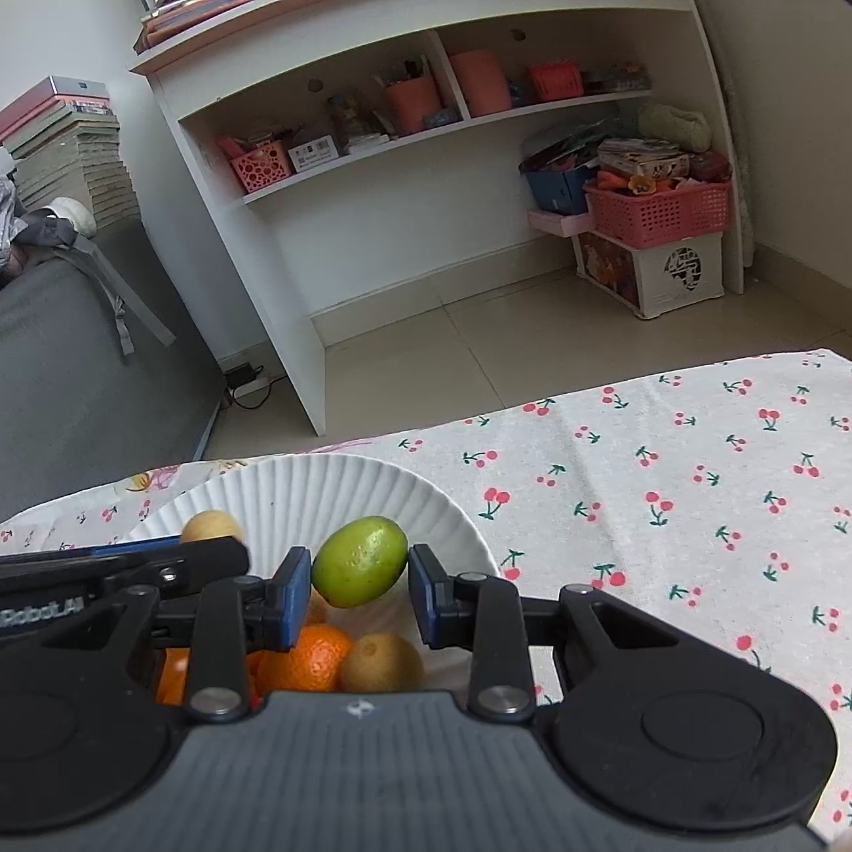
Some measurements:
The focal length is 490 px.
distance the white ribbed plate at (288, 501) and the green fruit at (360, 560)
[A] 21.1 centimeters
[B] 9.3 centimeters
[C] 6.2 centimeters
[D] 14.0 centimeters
B
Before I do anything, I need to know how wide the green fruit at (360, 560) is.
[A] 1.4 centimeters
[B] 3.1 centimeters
B
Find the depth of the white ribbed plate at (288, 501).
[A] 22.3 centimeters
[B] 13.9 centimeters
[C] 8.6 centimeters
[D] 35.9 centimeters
A
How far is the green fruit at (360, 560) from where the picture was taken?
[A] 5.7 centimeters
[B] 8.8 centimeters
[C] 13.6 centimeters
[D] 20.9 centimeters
C
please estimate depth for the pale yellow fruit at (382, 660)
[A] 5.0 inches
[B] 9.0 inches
A
